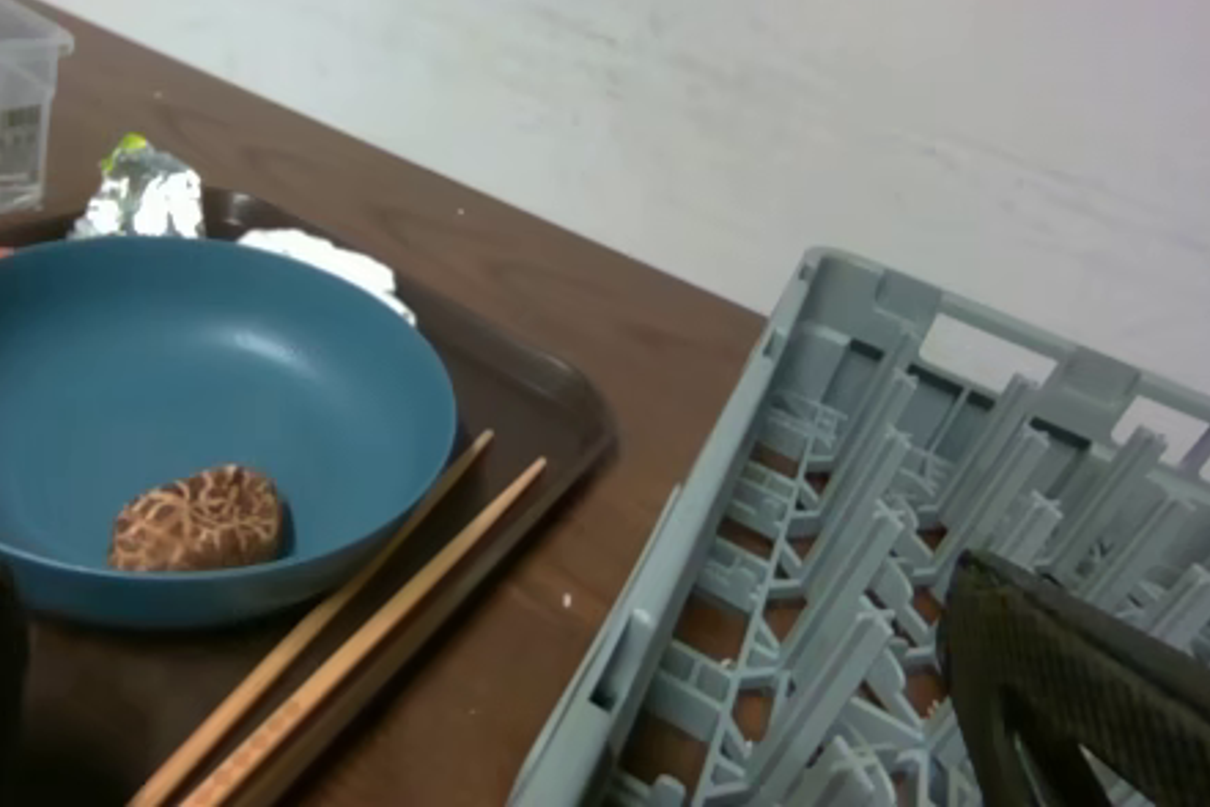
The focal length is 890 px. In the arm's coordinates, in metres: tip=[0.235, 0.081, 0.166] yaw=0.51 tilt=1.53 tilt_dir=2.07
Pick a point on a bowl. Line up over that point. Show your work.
Bowl: at (122, 363)
Going straight down, the gripper lands: below the image
Gap right in the image: about -0.131 m
Gap up in the image: about 0.261 m
Image right, in the arm's axes = (cos(yaw), sin(yaw)) = (cos(0.51), sin(0.51)) = (0.873, 0.488)
Image up, in the arm's axes = (-sin(yaw), cos(yaw)) = (-0.488, 0.873)
Move = gap right * image right + gap up * image up = -0.131 * (0.873, 0.488) + 0.261 * (-0.488, 0.873) = (-0.242, 0.164) m
Target = tip + move = (0.235, 0.081) + (-0.242, 0.164) = (-0.007, 0.245) m
Distance to move = sqrt((-0.242)^2 + 0.164^2) = 0.292 m
Lined up already (within 0.02 m)? 0.292 >= 0.02, so no
